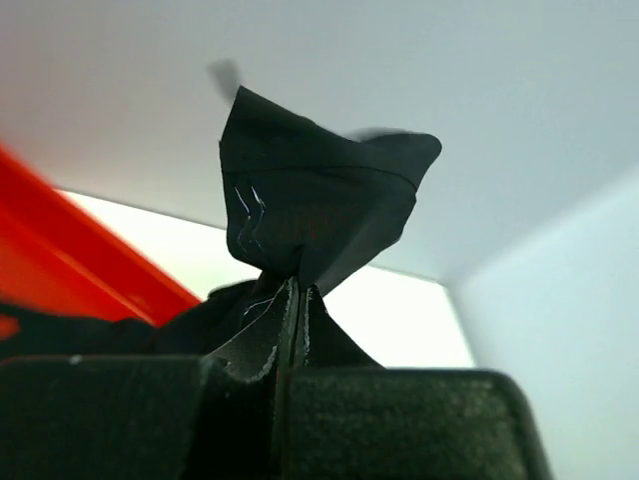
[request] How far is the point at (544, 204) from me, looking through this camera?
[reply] Depth: 30.3 in.
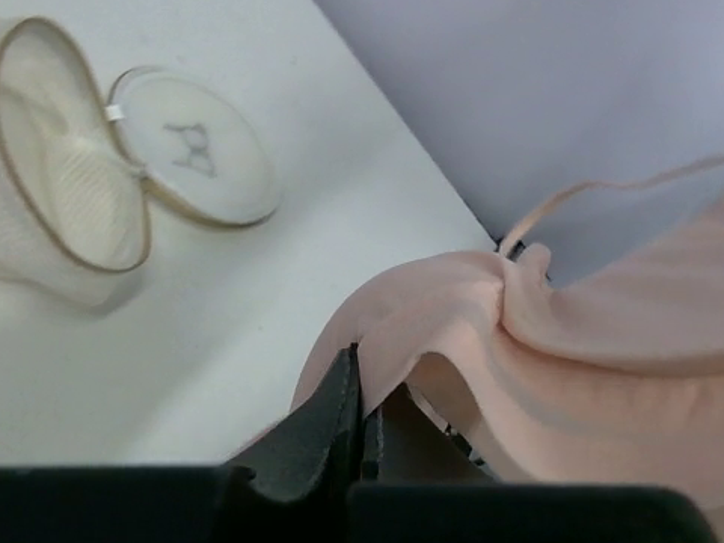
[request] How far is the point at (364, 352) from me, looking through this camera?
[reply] Depth: 5.3 in.
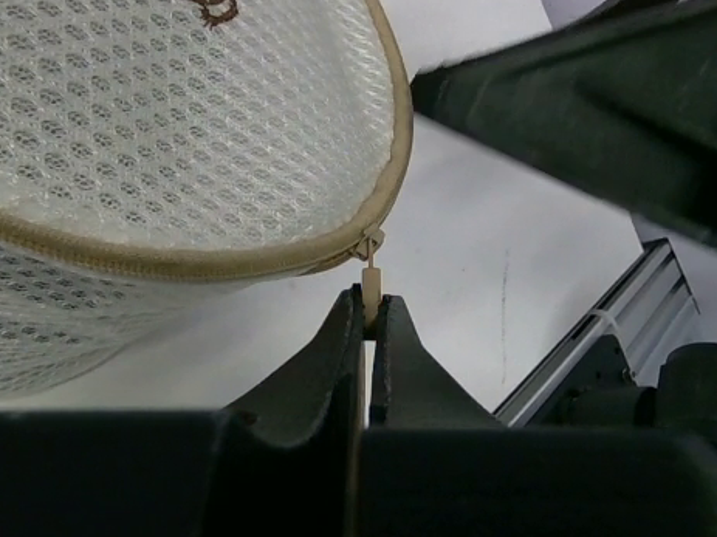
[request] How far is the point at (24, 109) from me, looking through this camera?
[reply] Depth: 4.0 in.
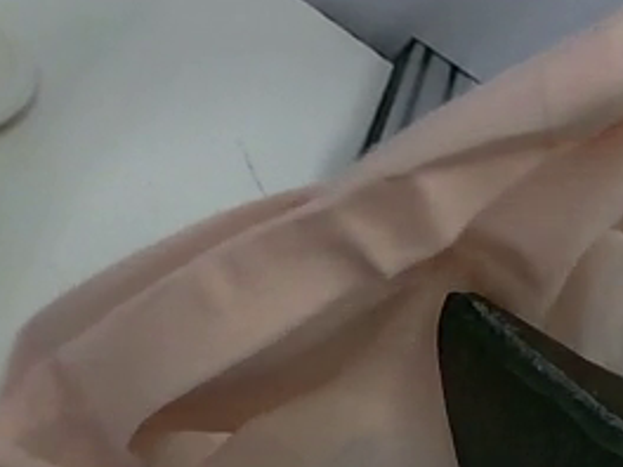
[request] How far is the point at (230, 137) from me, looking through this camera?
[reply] Depth: 25.6 in.
